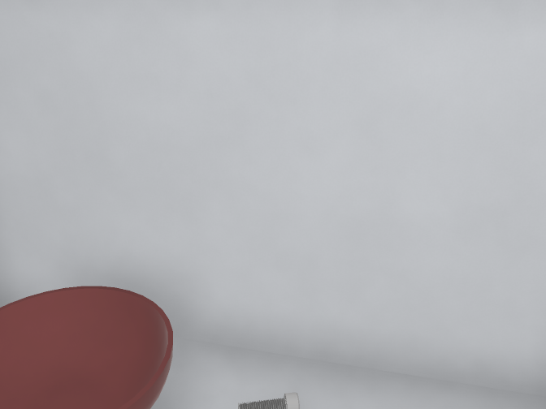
Which of point x=33, y=255 and point x=210, y=113 is the camera farther from?
A: point x=33, y=255
B: point x=210, y=113

A: point x=33, y=255

Judging from the image, how far is point x=52, y=18 from point x=98, y=180?
A: 9.8 cm
B: 18.2 cm

A: 9.8 cm

Compare the depth of point x=231, y=309 and point x=133, y=13. Which is farther?
A: point x=133, y=13
B: point x=231, y=309

B: point x=231, y=309

Compare point x=52, y=18 with point x=286, y=317: which one is closer to the camera?
A: point x=52, y=18
B: point x=286, y=317

A: point x=52, y=18

What's the distance to point x=98, y=180 from the camera position?
A: 49.0 cm
B: 108.6 cm
C: 72.9 cm
D: 32.9 cm

D: 32.9 cm

Measure how far point x=231, y=309 and point x=133, y=13 are from each other.
A: 56.0 cm
B: 33.0 cm
C: 11.4 cm
D: 19.4 cm

D: 19.4 cm

